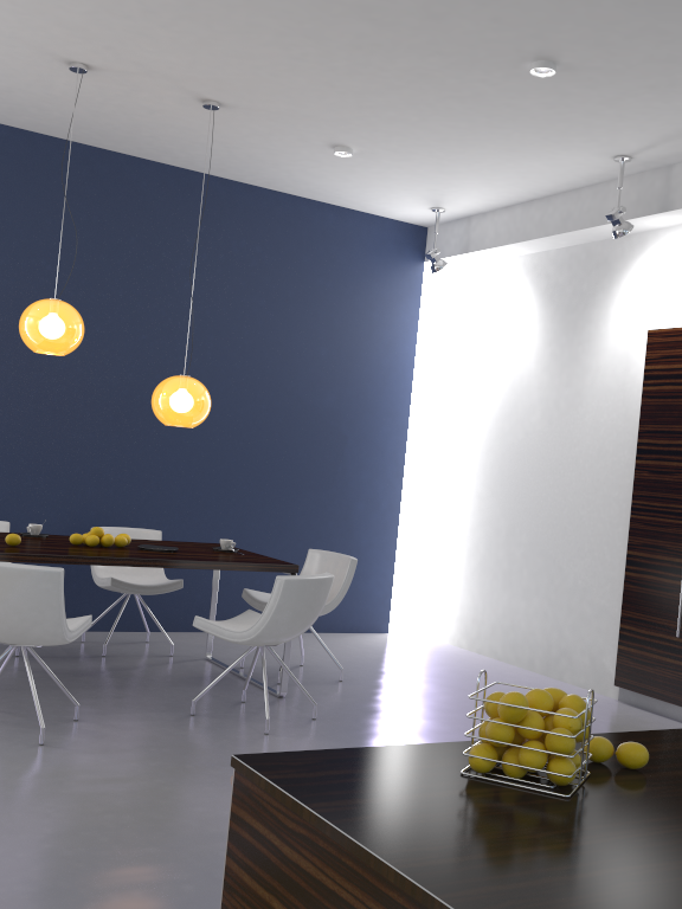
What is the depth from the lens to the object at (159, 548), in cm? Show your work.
Opposite edges: (139, 547), (178, 549)
Physical size parallel to the image plane ≈ 22.9 cm
Apparent size = √((178 − 139)² + (549 − 547)²) = 39 px
Focal length ≈ 1050 px
Distance from the camera = focal length × physical size / apparent size = 1050 × 22.9 / 39 = 616.5 cm
